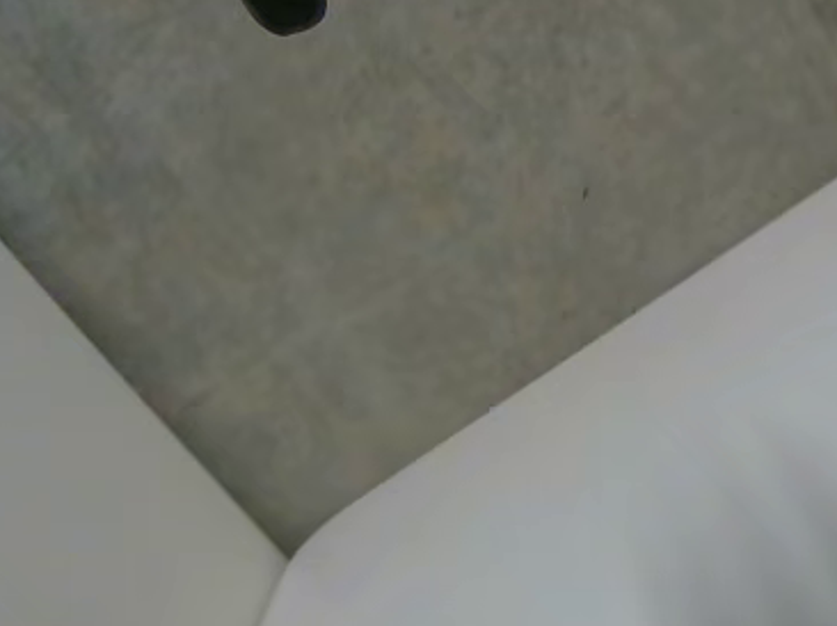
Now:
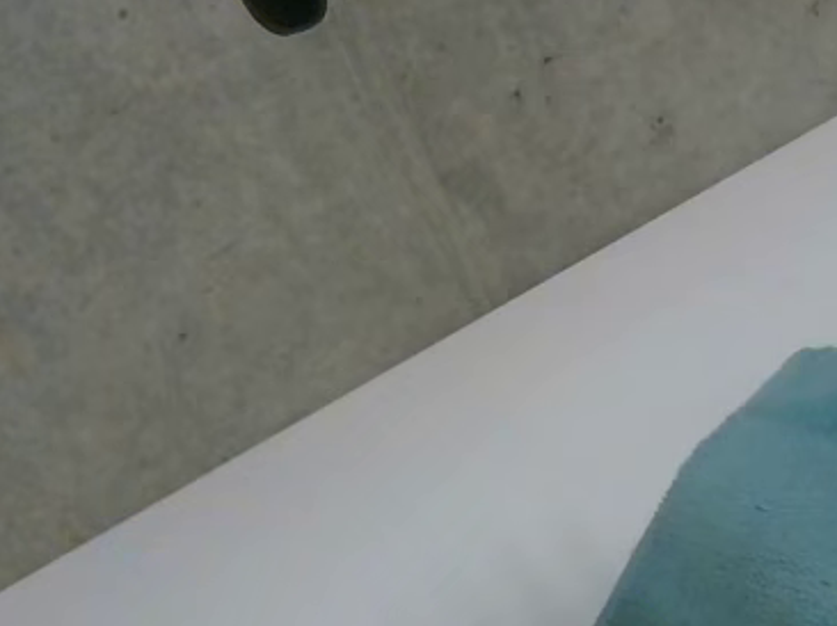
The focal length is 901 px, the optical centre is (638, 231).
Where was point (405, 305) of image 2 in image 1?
[790, 148]
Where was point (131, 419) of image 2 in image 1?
[550, 273]
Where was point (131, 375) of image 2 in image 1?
[546, 233]
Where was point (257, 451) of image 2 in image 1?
[663, 299]
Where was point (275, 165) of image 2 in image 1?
[651, 16]
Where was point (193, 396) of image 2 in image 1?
[600, 250]
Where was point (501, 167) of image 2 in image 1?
out of view
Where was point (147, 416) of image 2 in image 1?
[563, 270]
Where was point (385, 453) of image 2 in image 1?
[796, 291]
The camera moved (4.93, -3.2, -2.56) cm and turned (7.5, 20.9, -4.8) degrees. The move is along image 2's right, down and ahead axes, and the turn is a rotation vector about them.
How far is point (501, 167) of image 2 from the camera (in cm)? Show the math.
Same point in image 1: out of view, so can't triangulate
Depth by eye ≈ 74.4 cm
